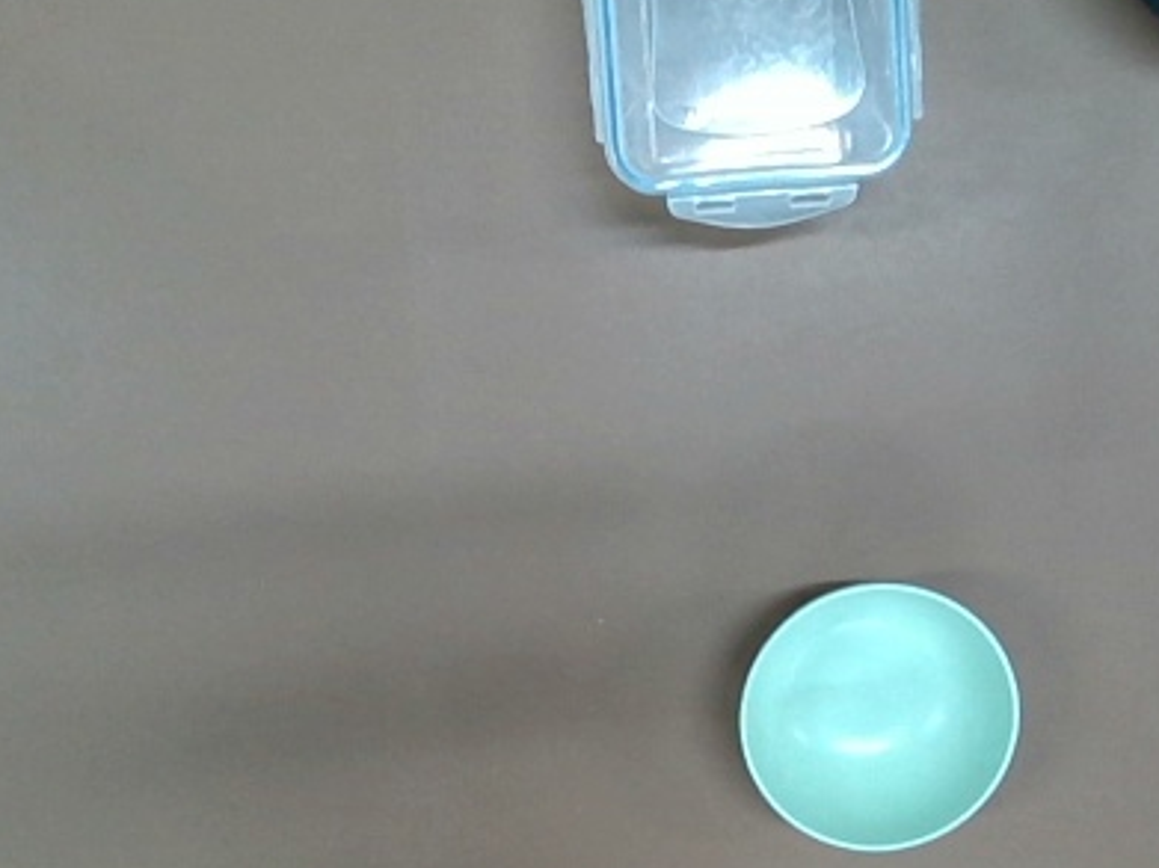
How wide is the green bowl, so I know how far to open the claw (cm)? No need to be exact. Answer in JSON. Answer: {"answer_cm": 14}
